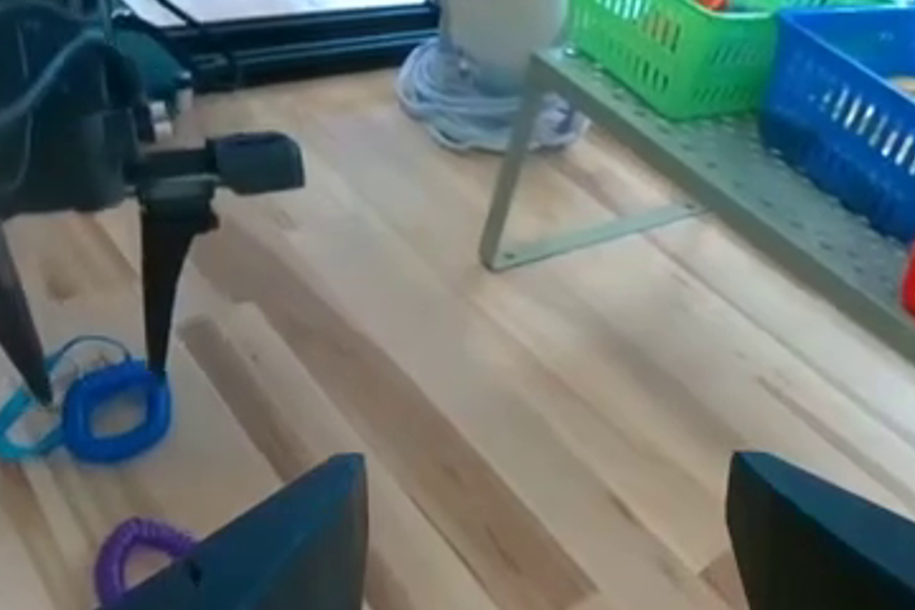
Operator: Would tapping the purple coil at (141, 532) from the left move it closer to the middle of the image?
Robot: yes
Operator: With 12 o'clock as straight ahead, which is closer to the direction of the purple coil at (141, 532) for a viewer at the camera looking where it looks: 3 o'clock or 9 o'clock?
Robot: 9 o'clock
